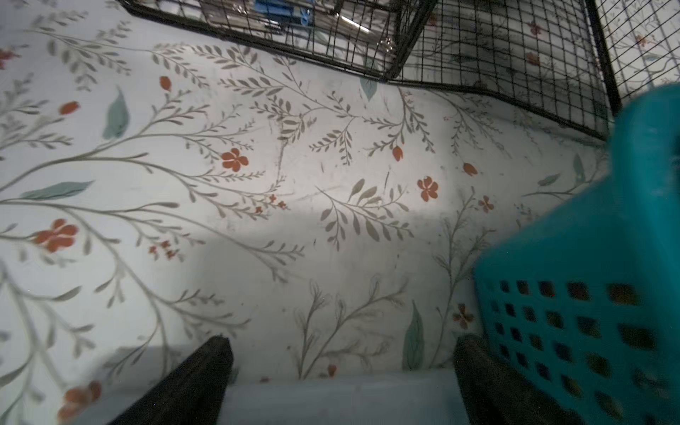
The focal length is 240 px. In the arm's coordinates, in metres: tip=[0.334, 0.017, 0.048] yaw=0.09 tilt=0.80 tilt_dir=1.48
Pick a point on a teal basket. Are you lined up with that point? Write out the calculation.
Teal basket: pixel (589, 258)
Where the gripper would land if lowered vertically: (326, 332)
Error right in the picture ≈ 0.073 m
Error up in the picture ≈ 0.030 m
Picture right, in the arm's axes = (cos(yaw), sin(yaw)) = (cos(0.09), sin(0.09)) = (0.996, 0.090)
Picture up, in the arm's axes = (-sin(yaw), cos(yaw)) = (-0.090, 0.996)
Move = error right · picture right + error up · picture up = 0.073 · (0.996, 0.090) + 0.030 · (-0.090, 0.996) = (0.070, 0.036) m
Goal = tip + move = (0.334, 0.017) + (0.070, 0.036) = (0.404, 0.053) m
Distance to move = √(0.070² + 0.036²) = 0.079 m
Lined up (within 0.02 m)? 0.079 ≥ 0.02, so no
